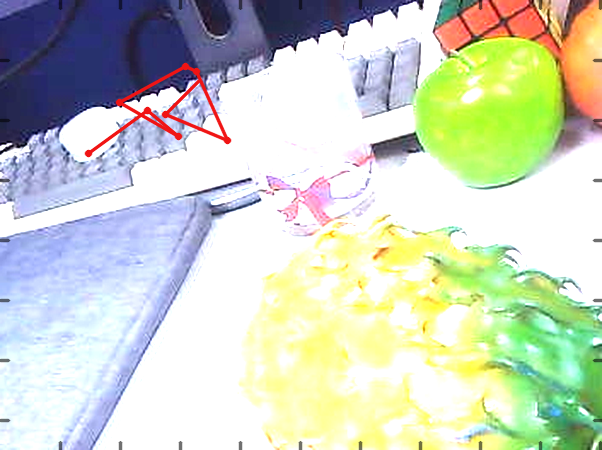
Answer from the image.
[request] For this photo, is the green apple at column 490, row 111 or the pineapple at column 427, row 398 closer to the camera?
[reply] The pineapple
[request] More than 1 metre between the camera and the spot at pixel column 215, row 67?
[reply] No
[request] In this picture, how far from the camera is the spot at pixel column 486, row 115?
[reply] 0.420 metres
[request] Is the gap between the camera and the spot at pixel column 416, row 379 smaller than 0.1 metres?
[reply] No
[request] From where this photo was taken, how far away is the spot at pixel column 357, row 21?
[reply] 0.637 metres
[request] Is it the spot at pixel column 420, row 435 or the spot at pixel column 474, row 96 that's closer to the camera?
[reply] The spot at pixel column 420, row 435
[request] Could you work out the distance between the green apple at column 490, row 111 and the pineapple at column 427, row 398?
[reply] 0.247 metres
